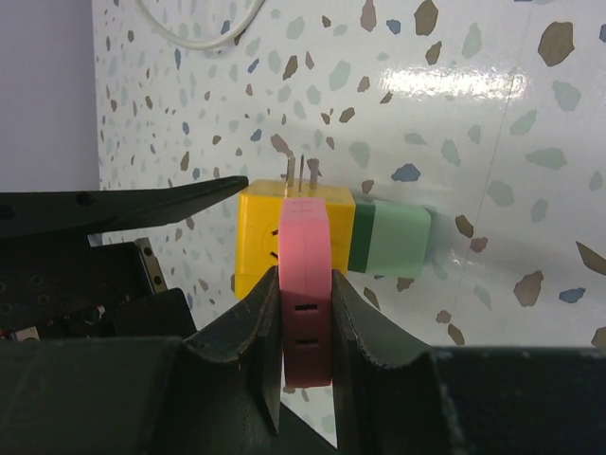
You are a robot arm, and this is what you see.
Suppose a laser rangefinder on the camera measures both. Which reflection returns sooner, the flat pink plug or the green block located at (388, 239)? the flat pink plug
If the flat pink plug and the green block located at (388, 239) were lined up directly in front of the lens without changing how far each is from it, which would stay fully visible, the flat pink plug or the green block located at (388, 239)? the flat pink plug
